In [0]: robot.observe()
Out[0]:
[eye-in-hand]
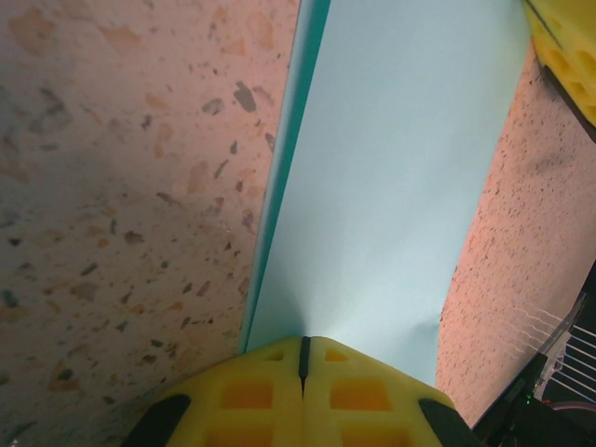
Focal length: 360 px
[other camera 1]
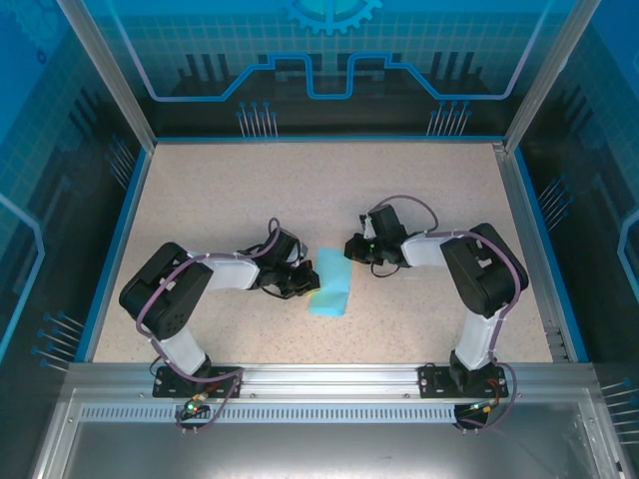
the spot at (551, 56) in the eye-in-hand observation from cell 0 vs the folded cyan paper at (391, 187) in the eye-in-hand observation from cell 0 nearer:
The folded cyan paper at (391, 187) in the eye-in-hand observation from cell 0
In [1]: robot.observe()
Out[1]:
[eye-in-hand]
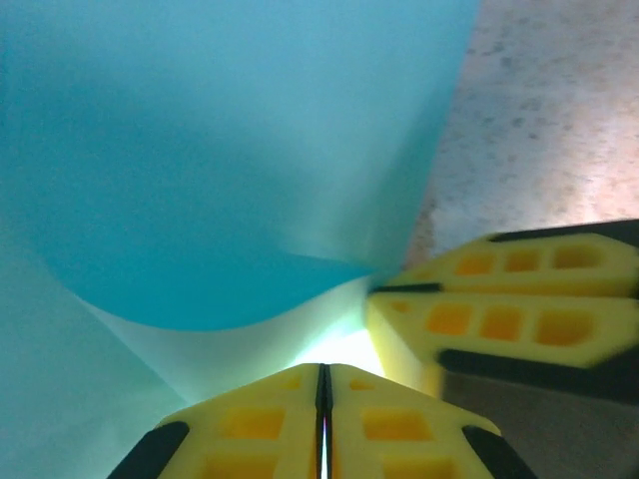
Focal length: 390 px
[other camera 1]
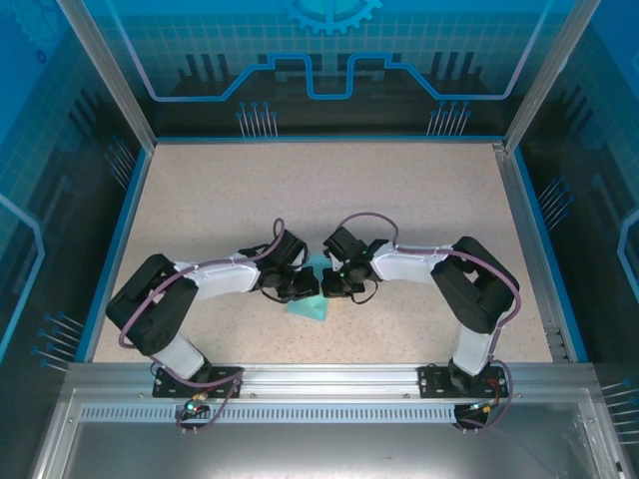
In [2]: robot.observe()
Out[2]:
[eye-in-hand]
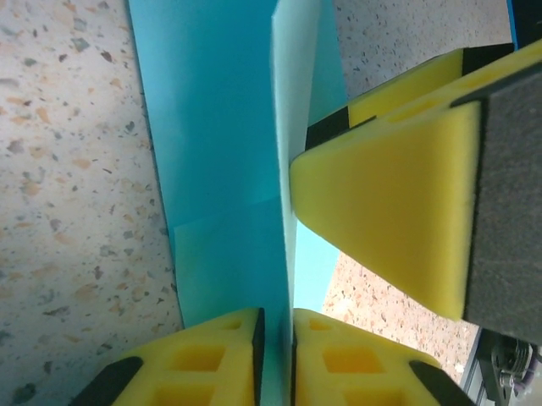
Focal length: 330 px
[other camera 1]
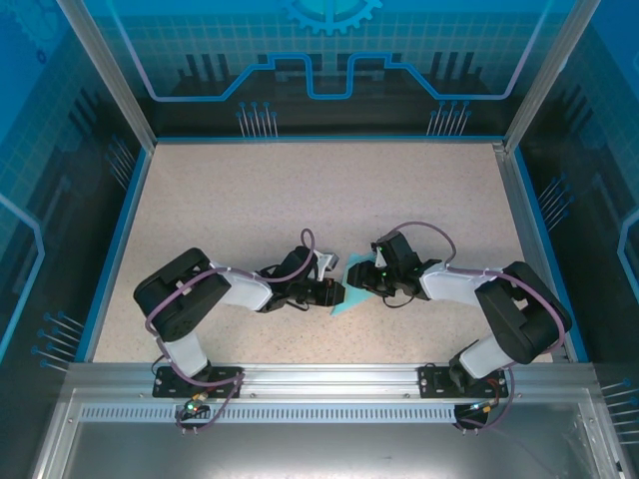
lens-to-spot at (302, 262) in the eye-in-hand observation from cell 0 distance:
8.2 centimeters
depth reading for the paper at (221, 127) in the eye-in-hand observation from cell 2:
8.8 centimeters
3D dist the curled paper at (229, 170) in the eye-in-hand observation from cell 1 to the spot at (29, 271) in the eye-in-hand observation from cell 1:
3.9 centimeters
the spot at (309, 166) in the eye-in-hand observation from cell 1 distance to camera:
8.9 centimeters
